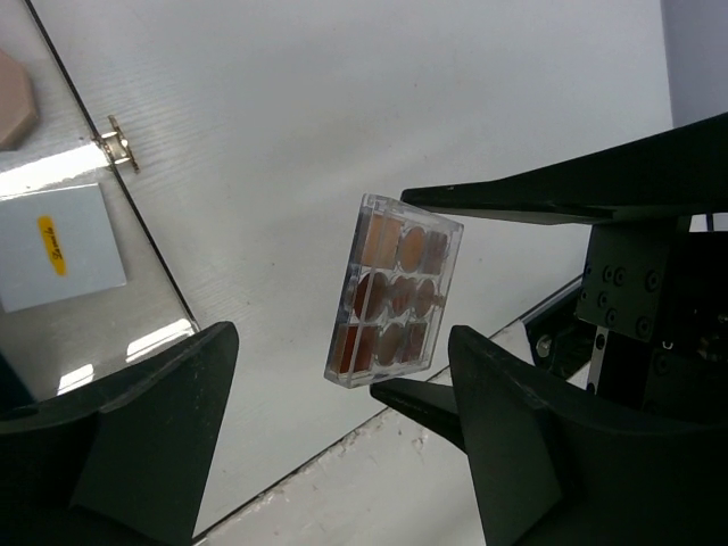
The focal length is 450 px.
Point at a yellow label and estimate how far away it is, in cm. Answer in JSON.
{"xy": [47, 226], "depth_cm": 30.8}
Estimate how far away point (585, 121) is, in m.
0.530
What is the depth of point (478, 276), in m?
0.497
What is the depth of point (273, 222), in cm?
38.2
